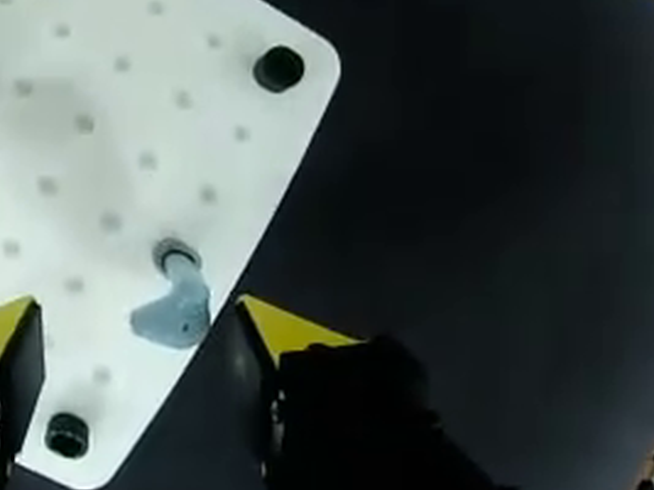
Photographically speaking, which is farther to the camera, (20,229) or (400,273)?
(400,273)

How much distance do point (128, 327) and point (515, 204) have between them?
0.15 meters

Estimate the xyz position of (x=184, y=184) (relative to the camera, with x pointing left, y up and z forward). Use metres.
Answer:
(0.040, 0.017, 0.142)

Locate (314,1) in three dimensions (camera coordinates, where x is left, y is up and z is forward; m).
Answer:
(0.001, 0.078, 0.157)

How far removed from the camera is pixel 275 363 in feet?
0.30

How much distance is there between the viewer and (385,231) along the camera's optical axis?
174 mm

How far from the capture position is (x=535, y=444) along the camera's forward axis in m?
0.23

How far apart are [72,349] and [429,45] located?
0.15 metres

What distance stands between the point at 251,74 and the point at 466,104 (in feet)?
0.28

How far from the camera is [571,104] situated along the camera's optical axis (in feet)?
0.70

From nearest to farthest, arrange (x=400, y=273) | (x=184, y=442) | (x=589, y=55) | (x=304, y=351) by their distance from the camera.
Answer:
(x=304, y=351) → (x=184, y=442) → (x=400, y=273) → (x=589, y=55)

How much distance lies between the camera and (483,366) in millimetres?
201

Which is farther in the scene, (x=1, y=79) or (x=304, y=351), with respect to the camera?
(x=1, y=79)

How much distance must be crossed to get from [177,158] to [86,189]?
27 millimetres

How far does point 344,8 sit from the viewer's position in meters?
0.16

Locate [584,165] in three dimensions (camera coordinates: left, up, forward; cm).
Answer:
(-12.2, 2.8, 21.9)

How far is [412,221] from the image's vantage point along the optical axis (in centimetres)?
17.9

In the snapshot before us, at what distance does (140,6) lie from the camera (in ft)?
0.43

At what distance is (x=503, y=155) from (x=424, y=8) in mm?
63

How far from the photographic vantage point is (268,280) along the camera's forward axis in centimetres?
15.9

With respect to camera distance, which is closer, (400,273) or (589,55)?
(400,273)

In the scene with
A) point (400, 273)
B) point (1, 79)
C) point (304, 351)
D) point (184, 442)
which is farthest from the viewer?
point (400, 273)

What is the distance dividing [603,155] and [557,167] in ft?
0.13
